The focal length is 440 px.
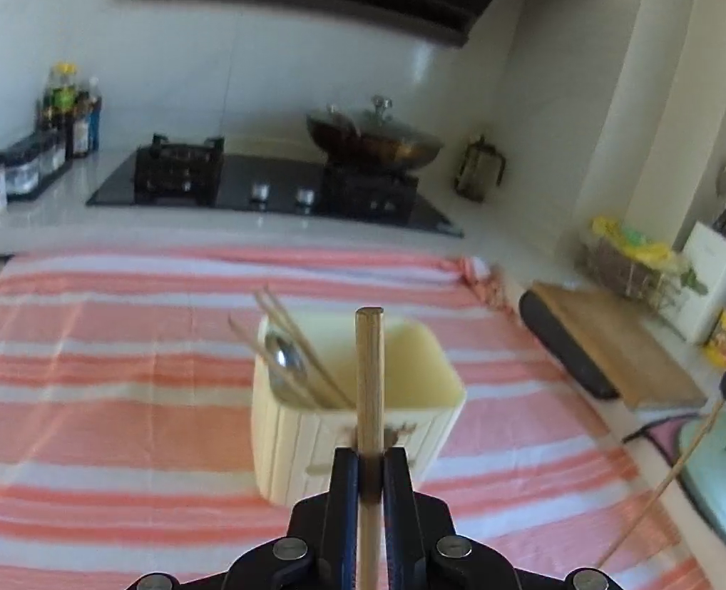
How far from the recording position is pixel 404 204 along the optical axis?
0.975m

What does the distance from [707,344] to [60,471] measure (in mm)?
1164

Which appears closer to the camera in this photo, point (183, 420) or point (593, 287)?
point (183, 420)

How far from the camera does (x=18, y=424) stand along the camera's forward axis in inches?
12.86

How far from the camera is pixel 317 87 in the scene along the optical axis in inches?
43.82

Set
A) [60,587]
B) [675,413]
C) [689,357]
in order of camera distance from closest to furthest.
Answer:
[60,587]
[675,413]
[689,357]

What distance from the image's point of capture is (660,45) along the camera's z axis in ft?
2.417

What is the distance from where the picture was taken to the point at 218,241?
0.670 m

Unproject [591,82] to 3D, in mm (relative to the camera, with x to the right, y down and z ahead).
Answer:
(530, -518, 853)

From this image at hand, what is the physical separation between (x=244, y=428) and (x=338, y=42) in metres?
1.047

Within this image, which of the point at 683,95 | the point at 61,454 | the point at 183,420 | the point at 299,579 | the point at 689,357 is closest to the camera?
the point at 299,579

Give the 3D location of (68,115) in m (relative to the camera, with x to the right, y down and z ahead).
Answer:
(-0.709, -0.463, 0.837)

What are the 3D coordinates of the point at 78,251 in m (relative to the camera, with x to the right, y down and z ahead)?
(-0.446, -0.081, 0.588)

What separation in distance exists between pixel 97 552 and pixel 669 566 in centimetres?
57.3

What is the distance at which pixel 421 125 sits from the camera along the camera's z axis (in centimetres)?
123.5

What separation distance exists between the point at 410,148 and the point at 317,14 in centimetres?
51.7

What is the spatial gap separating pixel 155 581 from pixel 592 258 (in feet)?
3.331

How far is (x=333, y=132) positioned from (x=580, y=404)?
26.50 inches

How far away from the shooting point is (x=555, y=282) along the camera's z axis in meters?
0.830

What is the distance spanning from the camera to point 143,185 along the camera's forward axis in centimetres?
77.7

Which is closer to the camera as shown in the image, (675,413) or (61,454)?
(61,454)

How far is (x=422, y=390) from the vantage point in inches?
15.53

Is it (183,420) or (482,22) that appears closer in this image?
(183,420)
